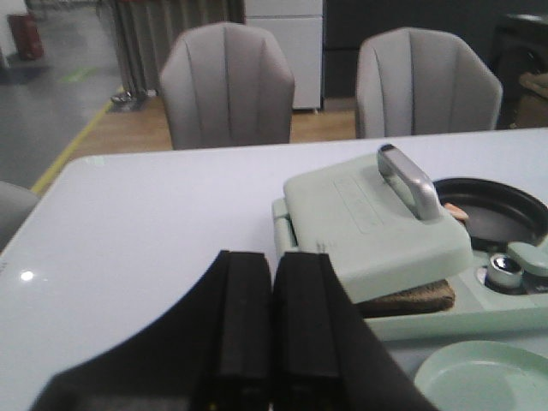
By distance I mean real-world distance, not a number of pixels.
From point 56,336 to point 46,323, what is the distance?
30mm

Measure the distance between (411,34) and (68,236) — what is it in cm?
125.3

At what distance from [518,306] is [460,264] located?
0.088m

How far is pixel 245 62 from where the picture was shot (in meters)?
1.584

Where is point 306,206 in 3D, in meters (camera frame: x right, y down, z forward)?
(0.040, 0.026, 0.529)

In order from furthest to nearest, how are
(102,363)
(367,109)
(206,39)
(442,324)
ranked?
(206,39) → (367,109) → (442,324) → (102,363)

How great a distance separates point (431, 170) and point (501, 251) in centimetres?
35.0

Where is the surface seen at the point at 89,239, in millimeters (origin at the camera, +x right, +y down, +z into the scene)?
(-287, 82, 654)

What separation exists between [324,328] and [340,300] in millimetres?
12

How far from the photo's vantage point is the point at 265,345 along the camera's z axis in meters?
0.078

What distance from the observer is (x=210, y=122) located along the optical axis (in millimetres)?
1620

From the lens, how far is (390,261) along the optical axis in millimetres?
408

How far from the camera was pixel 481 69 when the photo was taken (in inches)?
53.72

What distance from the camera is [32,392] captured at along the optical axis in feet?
1.383

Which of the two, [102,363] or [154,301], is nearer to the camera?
[102,363]

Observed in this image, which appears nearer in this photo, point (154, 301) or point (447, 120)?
point (154, 301)

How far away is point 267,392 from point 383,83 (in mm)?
1436

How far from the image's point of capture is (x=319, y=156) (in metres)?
0.910

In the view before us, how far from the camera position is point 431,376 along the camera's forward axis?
421 mm

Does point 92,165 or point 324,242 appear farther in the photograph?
point 92,165

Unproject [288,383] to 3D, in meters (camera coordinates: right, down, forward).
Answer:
(0.002, 0.032, 0.069)

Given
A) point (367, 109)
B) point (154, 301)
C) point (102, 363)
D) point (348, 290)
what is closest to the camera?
point (102, 363)

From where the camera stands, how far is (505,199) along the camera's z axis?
0.616 meters
